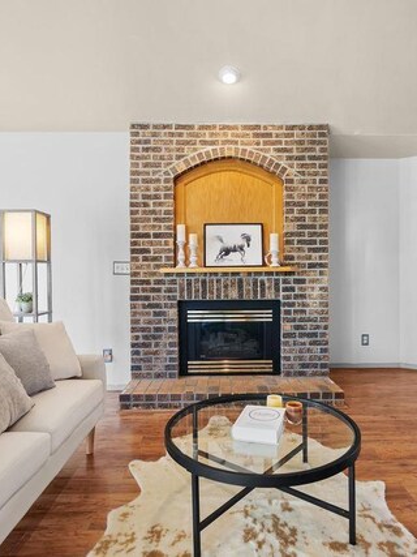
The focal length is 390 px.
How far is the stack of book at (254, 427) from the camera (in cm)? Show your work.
Edges: (232, 425), (284, 425)
True size ≈ 21.8 cm
Size in pixels = 284 − 232 = 52 px
Distance from the camera = focal length × true size / size in pixels = 390 × 21.8 / 52 = 163.5 cm
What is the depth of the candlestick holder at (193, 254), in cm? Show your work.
Edges: (193, 243), (193, 268)
True size ≈ 22.5 cm
Size in pixels = 268 − 243 = 25 px
Distance from the camera = focal length × true size / size in pixels = 390 × 22.5 / 25 = 351.0 cm
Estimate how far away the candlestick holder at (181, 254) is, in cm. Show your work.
Edges: (181, 241), (181, 268)
True size ≈ 24.4 cm
Size in pixels = 268 − 241 = 27 px
Distance from the camera = focal length × true size / size in pixels = 390 × 24.4 / 27 = 352.4 cm
